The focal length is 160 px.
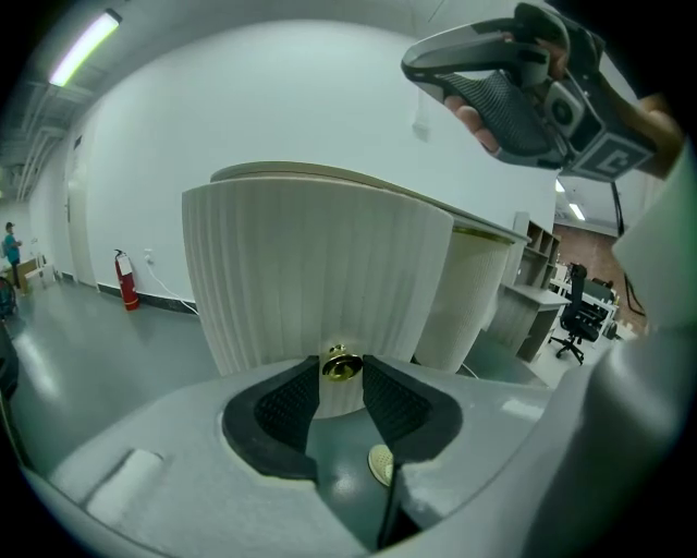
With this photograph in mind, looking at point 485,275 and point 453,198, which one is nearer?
point 485,275

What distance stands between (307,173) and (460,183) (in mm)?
1067

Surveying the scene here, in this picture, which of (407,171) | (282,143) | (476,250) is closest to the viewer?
(476,250)

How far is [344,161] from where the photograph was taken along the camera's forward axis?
2.406 ft

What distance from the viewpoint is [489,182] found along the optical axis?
84.0 cm

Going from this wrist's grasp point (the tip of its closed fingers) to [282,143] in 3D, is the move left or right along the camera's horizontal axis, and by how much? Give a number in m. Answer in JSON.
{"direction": "left", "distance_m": 0.335}

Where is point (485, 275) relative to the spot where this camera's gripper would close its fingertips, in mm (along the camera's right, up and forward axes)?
(532, 63, 426)

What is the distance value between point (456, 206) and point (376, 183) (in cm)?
92.8

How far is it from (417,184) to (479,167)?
53.8 cm

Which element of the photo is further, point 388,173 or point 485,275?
point 388,173

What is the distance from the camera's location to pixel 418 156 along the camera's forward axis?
2.477 ft

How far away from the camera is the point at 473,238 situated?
1.770 ft

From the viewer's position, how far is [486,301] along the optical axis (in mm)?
570

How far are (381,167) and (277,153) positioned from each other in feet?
1.78

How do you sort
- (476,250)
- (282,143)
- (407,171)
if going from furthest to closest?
(407,171)
(282,143)
(476,250)

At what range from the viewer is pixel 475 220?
388 mm

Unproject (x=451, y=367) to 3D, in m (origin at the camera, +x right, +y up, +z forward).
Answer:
(0.509, -0.443, 0.668)

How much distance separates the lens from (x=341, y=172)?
23.1cm

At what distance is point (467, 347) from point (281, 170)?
0.94 metres

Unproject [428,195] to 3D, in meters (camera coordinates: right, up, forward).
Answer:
(0.468, 0.475, 0.837)

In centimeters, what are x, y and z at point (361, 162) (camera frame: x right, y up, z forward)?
(6.9, 59.1, 74.4)

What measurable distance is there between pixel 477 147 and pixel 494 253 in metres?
0.87

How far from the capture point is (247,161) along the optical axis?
0.67 m

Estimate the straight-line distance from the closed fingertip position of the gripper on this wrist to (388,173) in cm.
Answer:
92.5

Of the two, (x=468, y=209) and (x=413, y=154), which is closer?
(x=413, y=154)

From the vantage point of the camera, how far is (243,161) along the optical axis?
661mm
